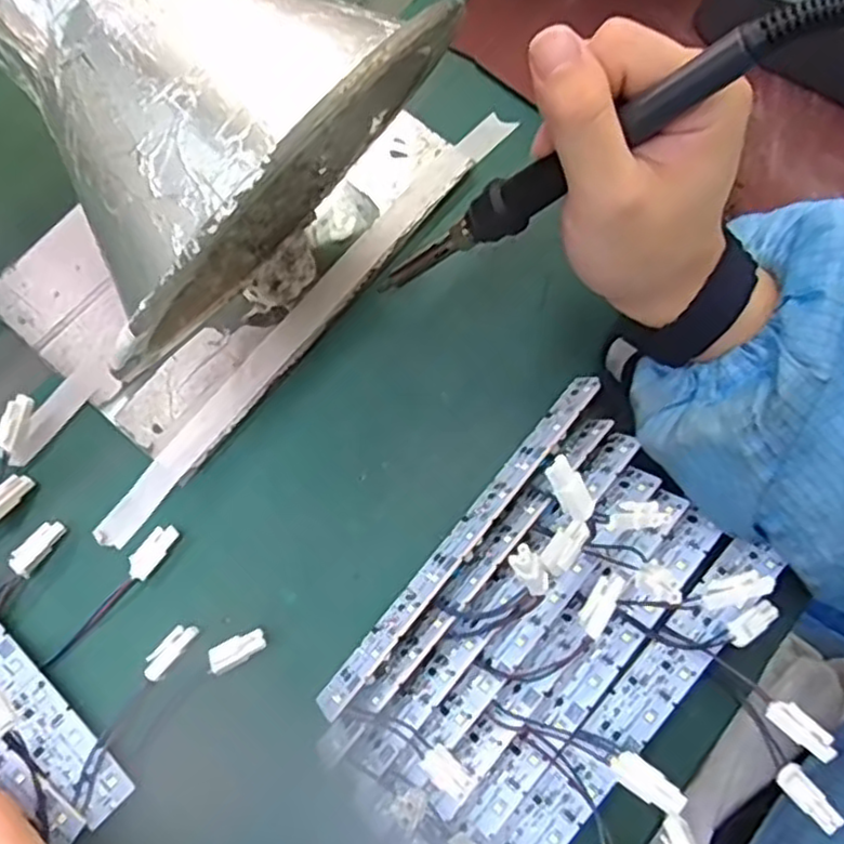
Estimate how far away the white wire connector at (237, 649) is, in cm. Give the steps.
Edge pixels: (209, 665), (264, 635)
Actual size ≈ 2.7 cm
Size in pixels = √((264 − 209)² + (665 − 635)²) = 63 px
Focal length ≈ 740 px
Depth = focal length × actual size / size in pixels = 740 × 2.7 / 63 = 31.7 cm
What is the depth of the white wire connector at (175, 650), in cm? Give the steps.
Edge pixels: (192, 625), (145, 679)
Actual size ≈ 3.1 cm
Size in pixels = √((192 − 145)² + (679 − 625)²) = 72 px
Depth = focal length × actual size / size in pixels = 740 × 3.1 / 72 = 31.9 cm
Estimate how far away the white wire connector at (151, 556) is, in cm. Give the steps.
Edge pixels: (175, 527), (130, 577)
Actual size ≈ 3.1 cm
Size in pixels = √((175 − 130)² + (577 − 527)²) = 67 px
Depth = focal length × actual size / size in pixels = 740 × 3.1 / 67 = 34.2 cm
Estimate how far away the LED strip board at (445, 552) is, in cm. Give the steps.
Edge pixels: (595, 376), (322, 715)
Actual size ≈ 19.2 cm
Size in pixels = √((595 − 322)² + (715 − 376)²) = 435 px
Depth = focal length × actual size / size in pixels = 740 × 19.2 / 435 = 32.7 cm
